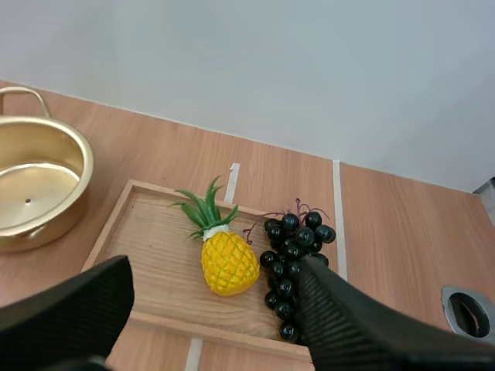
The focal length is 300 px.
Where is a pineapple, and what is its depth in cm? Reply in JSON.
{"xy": [229, 262], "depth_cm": 29.8}
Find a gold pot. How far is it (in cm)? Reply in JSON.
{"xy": [45, 154], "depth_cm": 38.2}
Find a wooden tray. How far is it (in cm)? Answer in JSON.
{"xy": [147, 231], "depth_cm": 36.1}
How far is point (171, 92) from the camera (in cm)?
44.8
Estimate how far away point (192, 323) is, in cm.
30.9
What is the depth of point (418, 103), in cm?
40.4
